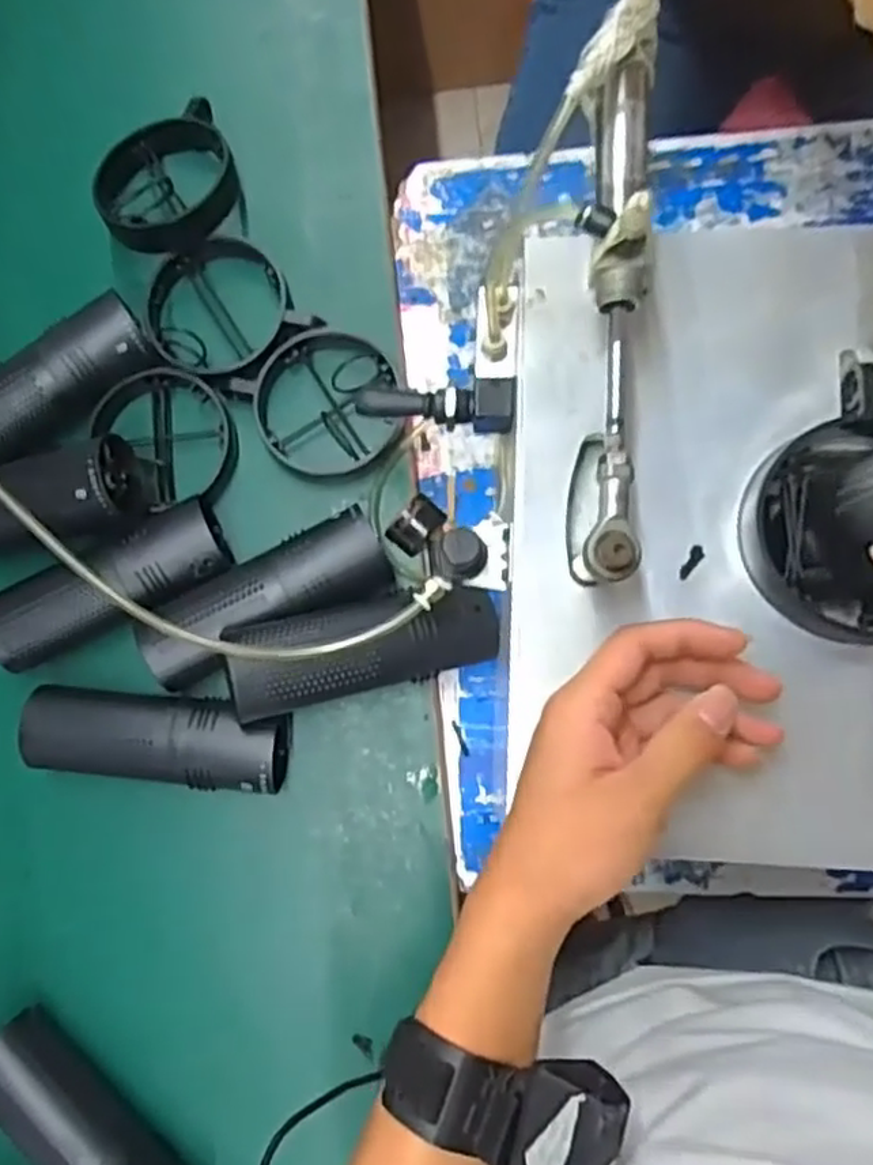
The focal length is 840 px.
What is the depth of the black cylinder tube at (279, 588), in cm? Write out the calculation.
Edge pixels: (145, 659), (383, 540)
True span ≈ 16.9 cm
Span in pixels = √((383 − 145)² + (659 − 540)²) = 266 px
Distance from the camera = focal length × true span ÷ span in pixels = 840 × 16.9 ÷ 266 = 53.4 cm
